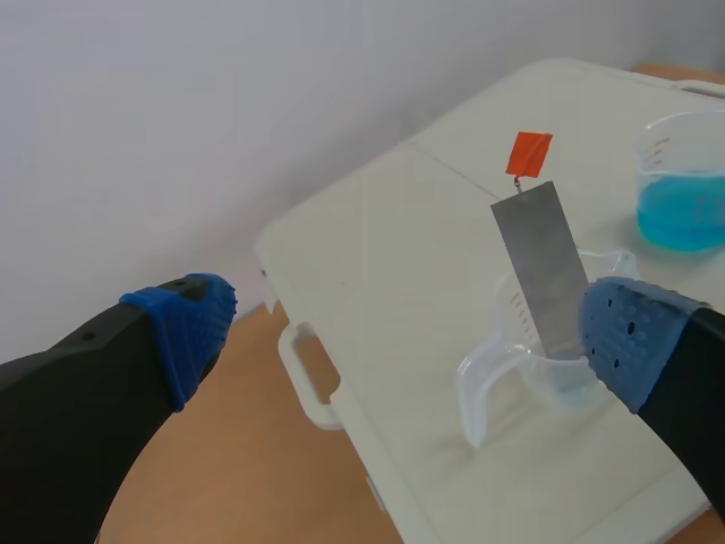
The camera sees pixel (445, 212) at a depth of 520 millimeters.
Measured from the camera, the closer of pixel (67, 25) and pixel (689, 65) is pixel (67, 25).
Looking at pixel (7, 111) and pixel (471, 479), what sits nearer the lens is pixel (471, 479).
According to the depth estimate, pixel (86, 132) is 598 millimeters from the camera.
